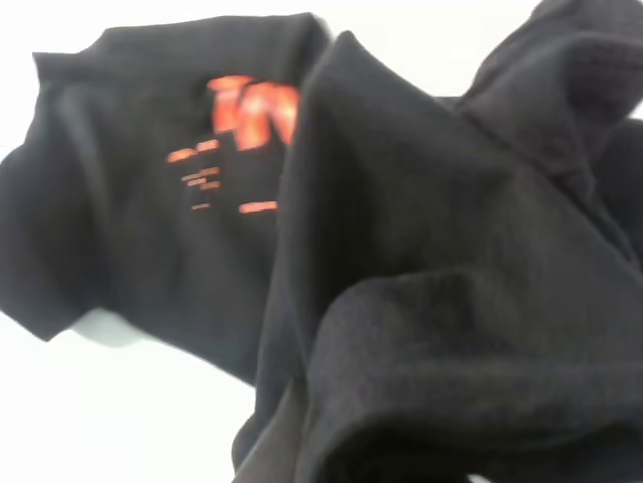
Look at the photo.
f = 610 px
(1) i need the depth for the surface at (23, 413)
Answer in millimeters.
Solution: Depth: 370 mm.
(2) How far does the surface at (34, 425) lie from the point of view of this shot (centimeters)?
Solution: The depth is 36.4 cm.
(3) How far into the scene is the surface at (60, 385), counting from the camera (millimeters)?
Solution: The depth is 354 mm.
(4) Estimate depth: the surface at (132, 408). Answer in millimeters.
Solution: Around 327 mm.
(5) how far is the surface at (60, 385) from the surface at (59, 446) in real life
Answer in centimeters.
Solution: Roughly 3.4 cm in a straight line.
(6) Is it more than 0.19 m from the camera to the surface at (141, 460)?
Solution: Yes
